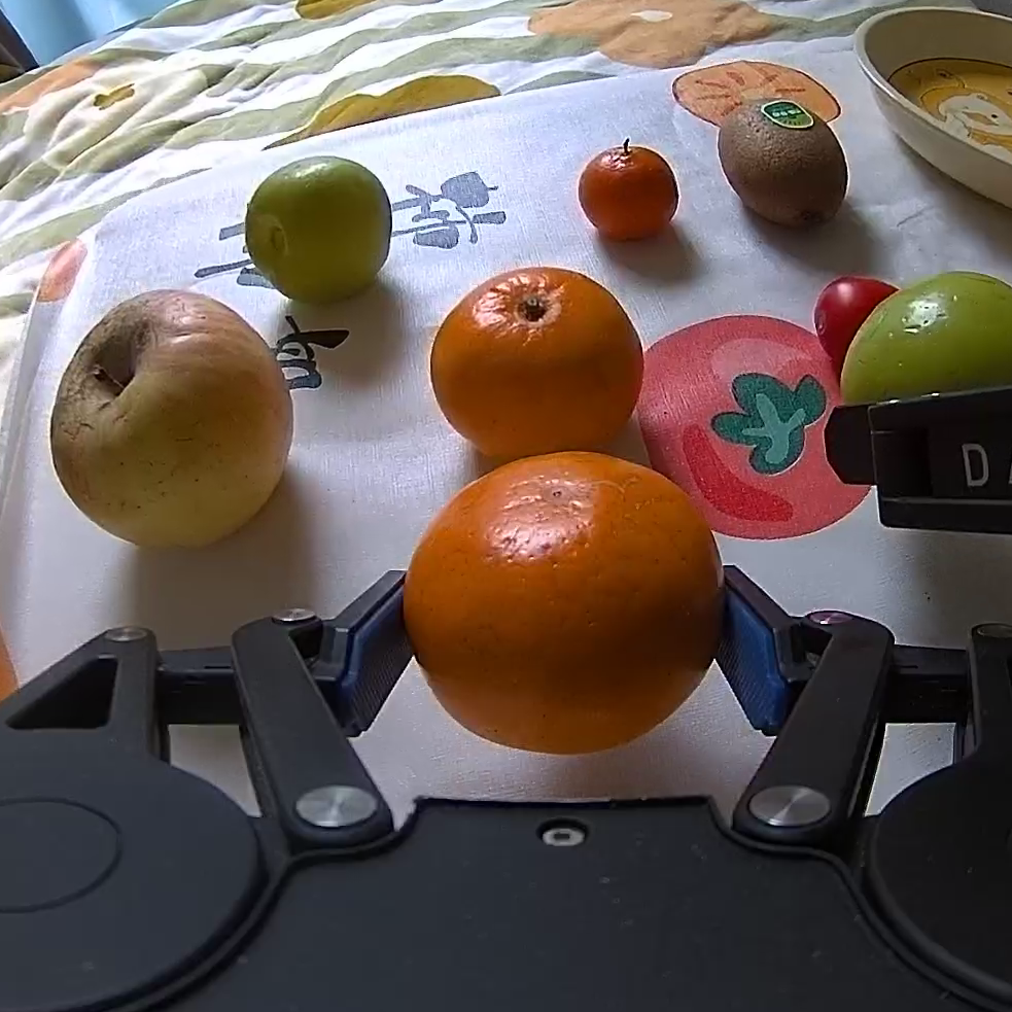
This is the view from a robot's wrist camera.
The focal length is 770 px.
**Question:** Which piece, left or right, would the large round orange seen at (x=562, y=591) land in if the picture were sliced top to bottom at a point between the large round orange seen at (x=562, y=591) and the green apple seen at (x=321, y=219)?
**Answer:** right

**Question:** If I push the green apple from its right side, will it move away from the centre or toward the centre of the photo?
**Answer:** away from the centre

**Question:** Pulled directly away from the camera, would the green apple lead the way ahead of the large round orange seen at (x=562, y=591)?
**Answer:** yes

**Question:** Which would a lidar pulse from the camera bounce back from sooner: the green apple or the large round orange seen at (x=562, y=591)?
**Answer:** the large round orange

